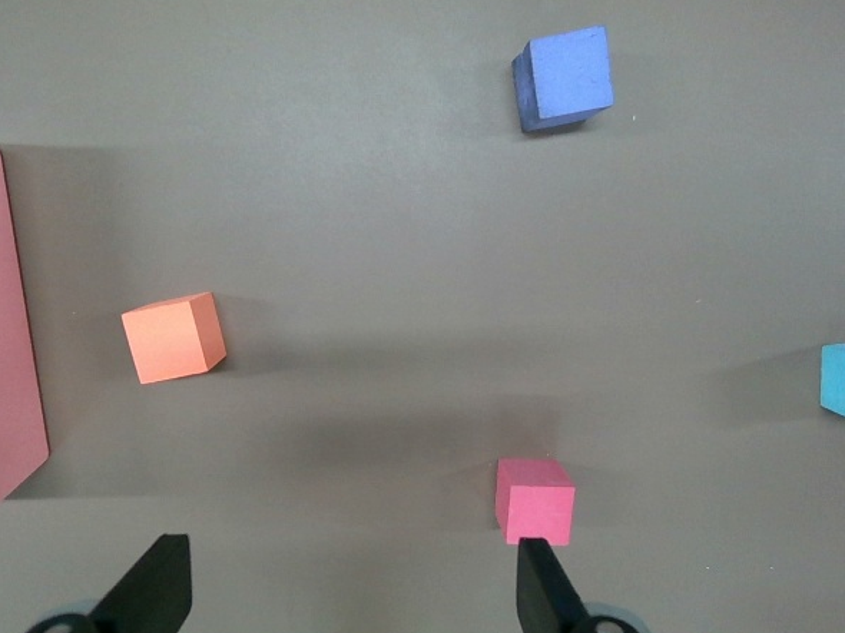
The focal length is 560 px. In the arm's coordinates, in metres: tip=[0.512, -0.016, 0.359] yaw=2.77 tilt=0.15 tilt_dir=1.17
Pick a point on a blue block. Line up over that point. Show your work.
Blue block: pixel (563, 86)
Where the gripper would land: (382, 315)
Error right in the picture ≈ 0.144 m
Error up in the picture ≈ 0.188 m
Picture right, in the arm's axes = (cos(yaw), sin(yaw)) = (cos(2.77), sin(2.77)) = (-0.932, 0.363)
Picture up, in the arm's axes = (-sin(yaw), cos(yaw)) = (-0.363, -0.932)
Move = error right × picture right + error up × picture up = 0.144 × (-0.932, 0.363) + 0.188 × (-0.363, -0.932) = (-0.202, -0.123) m
Goal = tip + move = (0.512, -0.016) + (-0.202, -0.123) = (0.310, -0.139) m
Distance to move = √((-0.202)² + (-0.123)²) = 0.237 m
Already lined up (within 0.02 m)? 0.237 ≥ 0.02, so no
